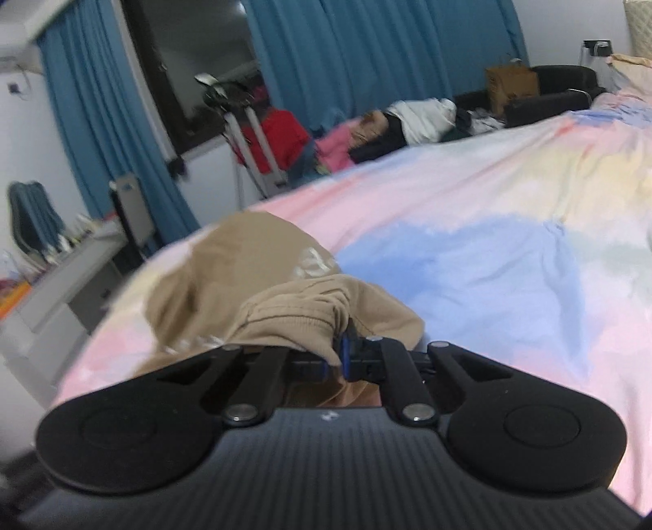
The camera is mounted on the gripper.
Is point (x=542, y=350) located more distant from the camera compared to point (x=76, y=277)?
no
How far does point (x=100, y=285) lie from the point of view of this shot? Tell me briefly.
The depth is 1.58m.
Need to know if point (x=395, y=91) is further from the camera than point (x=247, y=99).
yes
